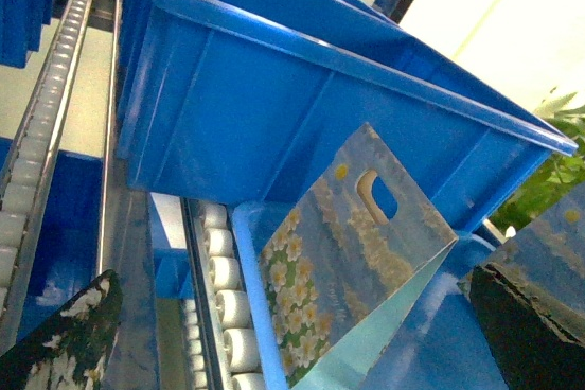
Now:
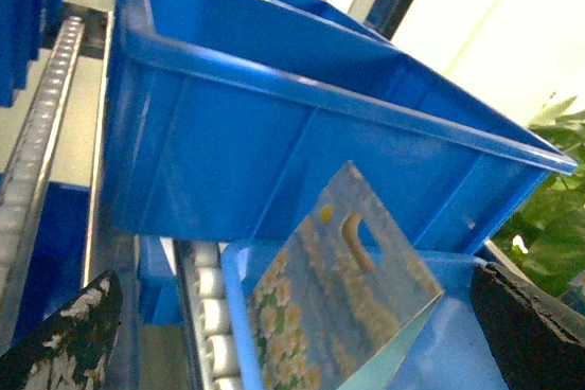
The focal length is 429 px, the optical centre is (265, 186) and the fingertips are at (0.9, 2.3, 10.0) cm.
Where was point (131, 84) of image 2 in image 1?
[155, 37]
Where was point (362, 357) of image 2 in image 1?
[375, 301]
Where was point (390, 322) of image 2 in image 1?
[404, 268]
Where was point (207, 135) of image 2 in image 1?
[225, 92]
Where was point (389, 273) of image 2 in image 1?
[404, 223]
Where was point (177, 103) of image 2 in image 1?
[200, 57]
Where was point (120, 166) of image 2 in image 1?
[138, 121]
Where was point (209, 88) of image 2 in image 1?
[231, 44]
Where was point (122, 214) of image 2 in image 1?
[137, 172]
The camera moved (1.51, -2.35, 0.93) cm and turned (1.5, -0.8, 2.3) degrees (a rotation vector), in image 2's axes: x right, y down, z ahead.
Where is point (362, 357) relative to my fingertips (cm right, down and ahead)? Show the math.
In image 1: (375, 301)
Lens distortion: small
Without the rotation = (375, 301) rotated by (-1.5, 0.8, -2.3) degrees = (387, 309)
Parallax in y = 309 - 357 = -48 px
Pixels from centre = 309 - 186 = 123 px
Depth = (focal length * move down - pixels from centre * move ahead) / parallax = (429 * (-2.35) - 123 * 0.93) / (-48) = (-1008.15 - 114.39) / (-48) = -1122.54 / (-48) = 23.4 cm
Right of the camera = (x - centre x) * depth / focal length = (362 - 265) * 23.4 / 429 = 5.3 cm
Down from the camera = (y - centre y) * depth / focal length = (357 - 186) * 23.4 / 429 = 9.3 cm
Offset = (right, down, depth) - fingertips = (5.3, 9.3, 23.4) - (0.9, 2.3, 10.0) = (4.4, 7.0, 13.4) cm
Between the fingers? no
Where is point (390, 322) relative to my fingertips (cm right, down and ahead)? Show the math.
In image 1: (404, 268)
Lens distortion: small
Without the rotation = (404, 268) rotated by (-1.5, 0.8, -2.3) degrees = (415, 274)
Parallax in y = 274 - 322 = -48 px
Pixels from centre = 274 - 186 = 88 px
Depth = (focal length * move down - pixels from centre * move ahead) / parallax = (429 * (-2.35) - 88 * 0.93) / (-48) = (-1008.15 - 81.84) / (-48) = -1089.99 / (-48) = 22.7 cm
Right of the camera = (x - centre x) * depth / focal length = (390 - 265) * 22.7 / 429 = 6.6 cm
Down from the camera = (y - centre y) * depth / focal length = (322 - 186) * 22.7 / 429 = 7.2 cm
Offset = (right, down, depth) - fingertips = (6.6, 7.2, 22.7) - (0.9, 2.3, 10.0) = (5.7, 4.9, 12.7) cm
Between the fingers? no
